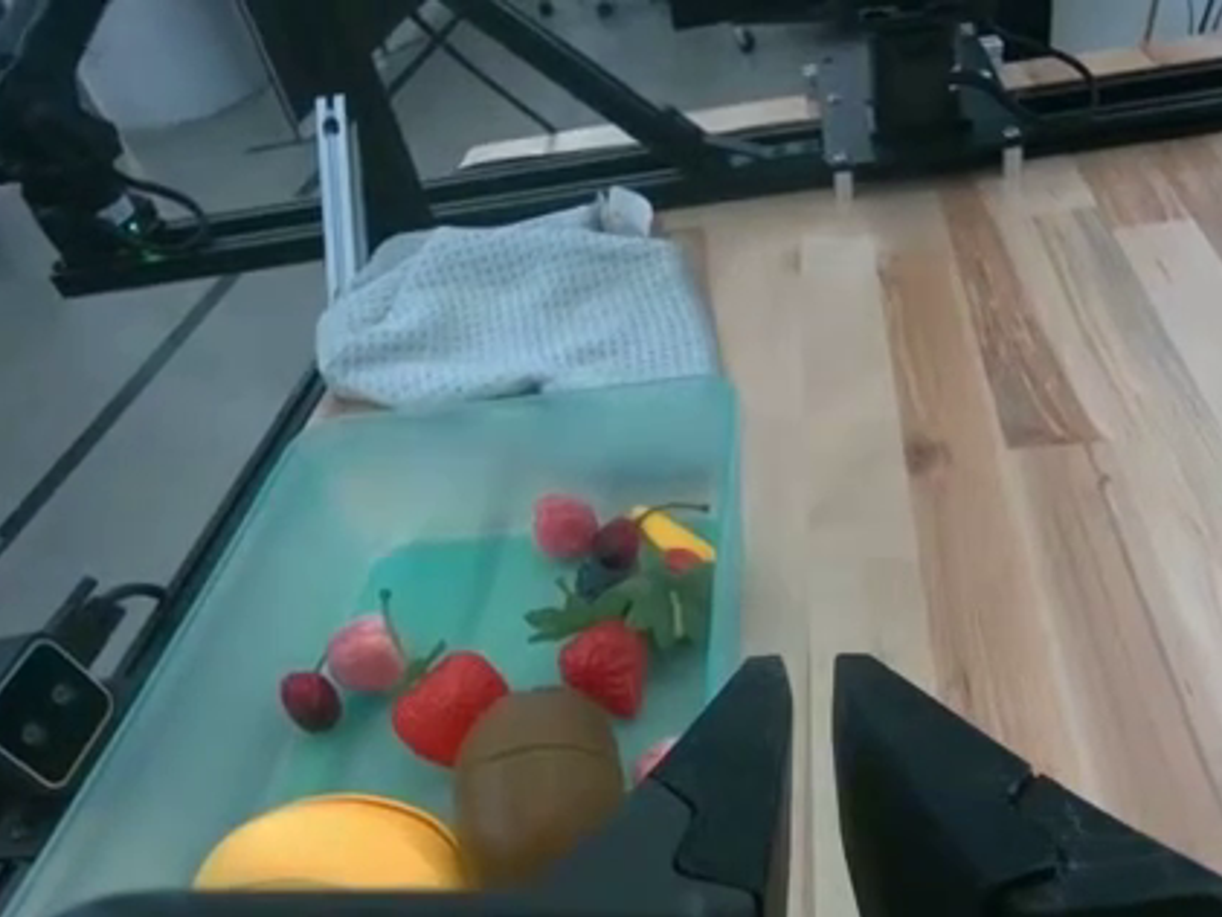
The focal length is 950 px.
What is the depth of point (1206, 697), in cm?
30.7
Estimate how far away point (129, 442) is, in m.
2.188
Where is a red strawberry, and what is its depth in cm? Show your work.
Position in the image: (605, 654)
Edge pixels: (572, 638), (642, 685)
Span in the image = sqrt((642 - 572)^2 + (685 - 638)^2) = 84 px
Actual span: about 2.9 cm
Depth = focal length * actual span / span in the image = 950 * 2.9 / 84 = 32.8 cm
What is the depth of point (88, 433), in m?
2.245
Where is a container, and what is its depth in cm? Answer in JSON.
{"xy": [390, 509], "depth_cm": 41.8}
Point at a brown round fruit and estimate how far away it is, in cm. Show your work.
Position in the image: (538, 784)
Edge pixels: (457, 801), (619, 768)
Span in the image = sqrt((619 - 457)^2 + (801 - 768)^2) = 165 px
Actual span: about 4.9 cm
Depth = focal length * actual span / span in the image = 950 * 4.9 / 165 = 28.2 cm
